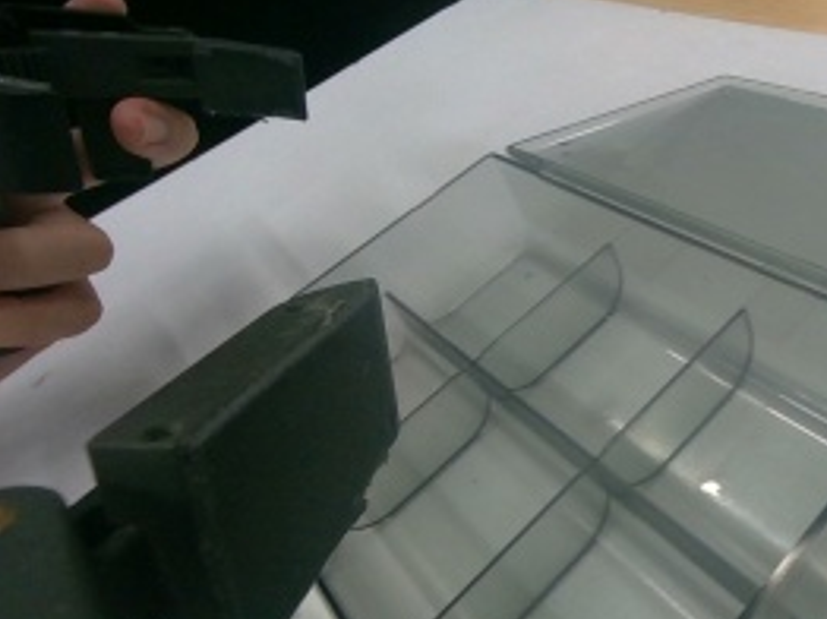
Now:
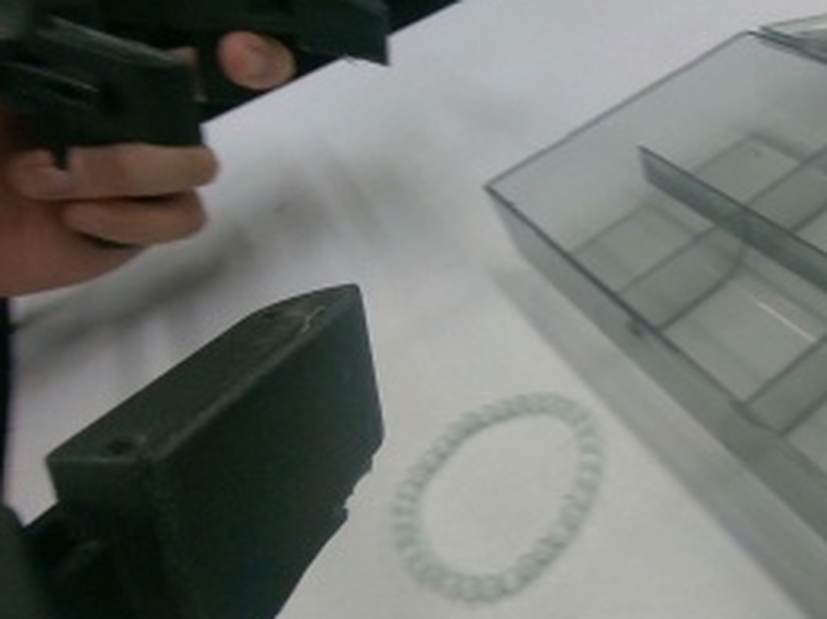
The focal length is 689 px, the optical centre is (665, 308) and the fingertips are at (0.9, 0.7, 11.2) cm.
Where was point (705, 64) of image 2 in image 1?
[449, 193]
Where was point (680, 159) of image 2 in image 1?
[441, 294]
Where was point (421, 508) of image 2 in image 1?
out of view
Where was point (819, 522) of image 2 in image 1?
out of view
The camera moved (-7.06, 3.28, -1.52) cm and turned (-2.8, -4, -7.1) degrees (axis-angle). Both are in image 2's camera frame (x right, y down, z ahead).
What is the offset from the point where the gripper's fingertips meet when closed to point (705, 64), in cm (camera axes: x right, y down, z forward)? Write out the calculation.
Same point in image 1: (449, 193)
Lens distortion: small
Corrected for the turn = (449, 193) rotated by (2.8, 4, 7.1) degrees = (516, 138)
Parallax in x = 516 - 705 = -189 px
Pixels from centre = 516 - 665 = -149 px
Depth = (focal length · move right - pixels from centre · move ahead) / parallax = (689 · (-7.06) - (-149) · (-1.52)) / (-189) = (-4864.34 - 226.48) / (-189) = -5090.82 / (-189) = 26.9 cm
Right of the camera = (x - centre x) · depth / focal length = (705 - 665) · 26.9 / 689 = 1.6 cm
Down from the camera = (y - centre y) · depth / focal length = (64 - 308) · 26.9 / 689 = -9.5 cm
From the fingertips = (right, down, depth) - fingertips = (1.6, -9.5, 26.9) - (0.9, 0.7, 11.2) = (0.7, -10.2, 15.7) cm
Between the fingers? no
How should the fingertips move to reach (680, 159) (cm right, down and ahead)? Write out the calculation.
Same point in image 1: (441, 294)
Lens distortion: small
Corrected for the turn = (441, 294) rotated by (2.8, 4, 7.1) degrees = (498, 237)
Parallax in x = 498 - 680 = -182 px
Pixels from centre = 498 - 665 = -167 px
Depth = (focal length · move right - pixels from centre · move ahead) / parallax = (689 · (-7.06) - (-167) · (-1.52)) / (-182) = (-4864.34 - 253.84) / (-182) = -5118.18 / (-182) = 28.1 cm
Right of the camera = (x - centre x) · depth / focal length = (680 - 665) · 28.1 / 689 = 0.6 cm
Down from the camera = (y - centre y) · depth / focal length = (159 - 308) · 28.1 / 689 = -6.1 cm
From the fingertips = (right, down, depth) - fingertips = (0.6, -6.1, 28.1) - (0.9, 0.7, 11.2) = (-0.3, -6.8, 16.9) cm
Between the fingers? no
